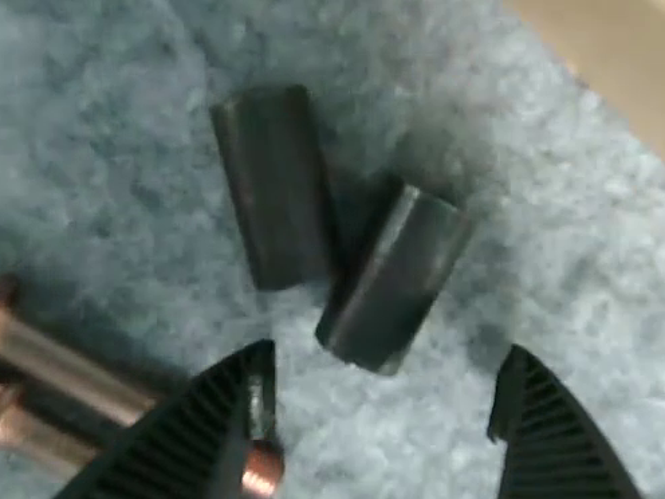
Q: Depth estimate for pixel column 530, row 199, please. (Unit: centimeters)
A: Estimated at 11.7 cm.
Q: Depth estimate for pixel column 609, row 86, please. (Unit: centimeters)
A: Estimated at 11.2 cm.
Q: Depth estimate for the bolts @ column 27, row 348, please. (Unit: centimeters)
A: Estimated at 11.3 cm.
Q: Depth estimate for pixel column 309, row 451, please. (Unit: centimeters)
A: Estimated at 12.6 cm.
Q: Depth estimate for pixel column 598, row 459, please. (Unit: centimeters)
A: Estimated at 9.3 cm.
Q: Depth estimate for pixel column 585, row 313, please. (Unit: centimeters)
A: Estimated at 12.1 cm.
